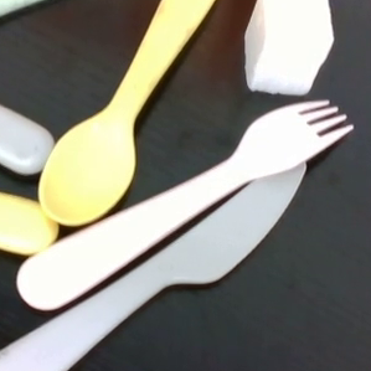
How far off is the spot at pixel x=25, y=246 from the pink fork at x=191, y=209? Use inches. Roughly 2.6 inches.
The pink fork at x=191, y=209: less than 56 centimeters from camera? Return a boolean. true
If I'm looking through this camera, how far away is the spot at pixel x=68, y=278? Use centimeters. It's 27.2 centimeters away.
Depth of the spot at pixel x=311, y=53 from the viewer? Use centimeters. 31.7 centimeters from the camera.
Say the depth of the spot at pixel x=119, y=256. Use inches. Close to 11.0 inches.
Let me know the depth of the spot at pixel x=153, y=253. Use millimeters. About 287 millimeters from the camera.
